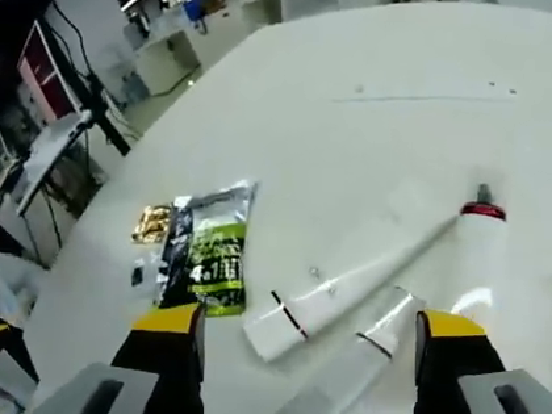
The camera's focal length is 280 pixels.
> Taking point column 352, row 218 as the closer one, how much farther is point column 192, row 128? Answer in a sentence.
The additional distance from the camera to point column 192, row 128, beyond point column 352, row 218, is 251 mm.
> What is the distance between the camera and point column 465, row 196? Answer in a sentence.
Point column 465, row 196 appears at a camera distance of 207 mm.
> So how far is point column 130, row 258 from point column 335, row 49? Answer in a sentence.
The Euclidean distance from point column 130, row 258 to point column 335, row 49 measures 542 mm.
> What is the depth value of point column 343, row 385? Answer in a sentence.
Looking through the camera, point column 343, row 385 is about 137 mm away.
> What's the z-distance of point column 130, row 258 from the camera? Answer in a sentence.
Looking through the camera, point column 130, row 258 is about 327 mm away.
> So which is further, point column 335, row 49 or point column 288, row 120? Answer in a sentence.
Between point column 335, row 49 and point column 288, row 120, the object deeper in the scene is point column 335, row 49.
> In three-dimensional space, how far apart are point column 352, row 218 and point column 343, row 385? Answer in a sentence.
Between point column 352, row 218 and point column 343, row 385, the distance is 147 mm.
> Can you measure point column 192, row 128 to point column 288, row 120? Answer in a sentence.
The distance from point column 192, row 128 to point column 288, row 120 is 209 mm.
